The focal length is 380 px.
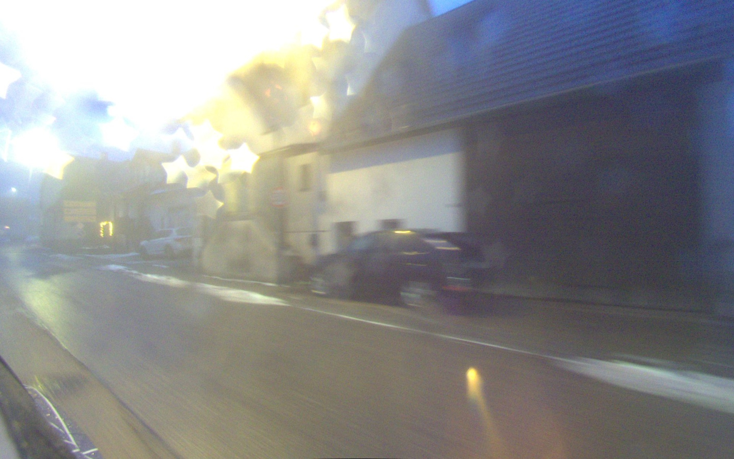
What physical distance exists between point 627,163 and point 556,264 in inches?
83.3

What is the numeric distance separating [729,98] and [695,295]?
9.94 feet

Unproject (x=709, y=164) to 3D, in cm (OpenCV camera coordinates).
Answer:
(549, -98, 601)

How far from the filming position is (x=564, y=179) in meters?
7.30

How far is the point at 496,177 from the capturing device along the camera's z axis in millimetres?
8164

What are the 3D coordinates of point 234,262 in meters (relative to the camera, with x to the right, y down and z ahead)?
(-4.04, 1.06, 12.19)

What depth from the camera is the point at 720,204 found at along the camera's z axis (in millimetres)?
5960

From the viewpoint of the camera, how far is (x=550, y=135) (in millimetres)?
7461

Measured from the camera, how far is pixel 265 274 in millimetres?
11151

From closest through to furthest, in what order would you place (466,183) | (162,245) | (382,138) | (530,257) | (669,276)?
(382,138) < (669,276) < (530,257) < (466,183) < (162,245)

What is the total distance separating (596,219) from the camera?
699 centimetres

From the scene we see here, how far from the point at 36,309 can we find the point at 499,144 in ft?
32.3

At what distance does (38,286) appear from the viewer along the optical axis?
1070 centimetres

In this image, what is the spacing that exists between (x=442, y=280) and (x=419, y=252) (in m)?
0.60

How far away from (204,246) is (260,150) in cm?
431

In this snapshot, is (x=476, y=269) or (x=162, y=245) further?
(x=162, y=245)

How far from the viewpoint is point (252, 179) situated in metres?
10.4

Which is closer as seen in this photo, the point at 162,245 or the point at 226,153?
the point at 226,153

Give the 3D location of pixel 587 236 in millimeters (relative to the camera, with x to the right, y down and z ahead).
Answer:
(4191, 142, 7075)

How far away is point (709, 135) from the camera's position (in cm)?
601

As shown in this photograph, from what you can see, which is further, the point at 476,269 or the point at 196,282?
the point at 196,282

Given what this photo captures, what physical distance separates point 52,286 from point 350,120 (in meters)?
12.8

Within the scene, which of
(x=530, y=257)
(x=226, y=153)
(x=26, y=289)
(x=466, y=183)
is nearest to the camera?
(x=530, y=257)
